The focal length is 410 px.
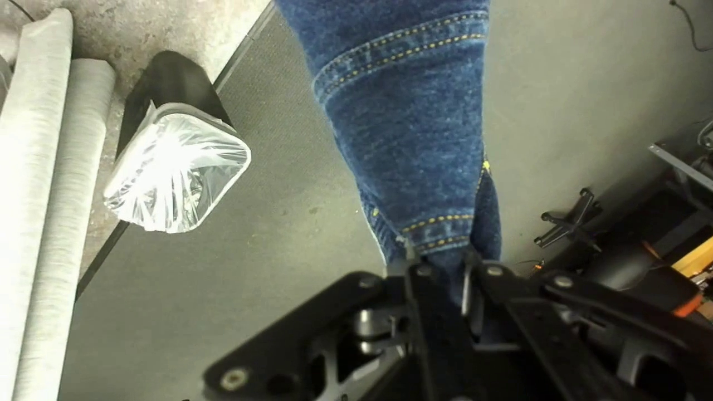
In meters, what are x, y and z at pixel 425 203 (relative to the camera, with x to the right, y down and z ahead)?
(0.023, 0.001, 0.140)

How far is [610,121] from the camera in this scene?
2655 millimetres

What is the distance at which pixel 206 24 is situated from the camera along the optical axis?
1.387m

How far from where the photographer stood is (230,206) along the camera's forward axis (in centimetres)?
195.8

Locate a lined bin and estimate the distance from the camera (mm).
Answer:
(178, 167), 1221 mm

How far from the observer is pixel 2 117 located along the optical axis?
825mm

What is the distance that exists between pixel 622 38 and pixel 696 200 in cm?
199.3

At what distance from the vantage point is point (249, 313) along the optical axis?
2.618 meters

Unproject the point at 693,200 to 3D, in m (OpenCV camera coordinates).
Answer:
(2.781, -0.007, 3.393)

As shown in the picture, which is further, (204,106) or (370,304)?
(204,106)

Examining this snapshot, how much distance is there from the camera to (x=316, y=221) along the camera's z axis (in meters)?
2.260

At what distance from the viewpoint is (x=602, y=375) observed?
0.077 metres

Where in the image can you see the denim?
[406,133]

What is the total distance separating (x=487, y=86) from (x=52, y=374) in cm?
199.5

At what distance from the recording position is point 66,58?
1.018 meters

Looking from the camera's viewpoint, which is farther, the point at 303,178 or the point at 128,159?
the point at 303,178

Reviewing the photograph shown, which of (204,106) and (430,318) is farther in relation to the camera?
(204,106)

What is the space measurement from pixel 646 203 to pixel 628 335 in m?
4.311

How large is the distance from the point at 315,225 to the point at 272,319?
894 mm
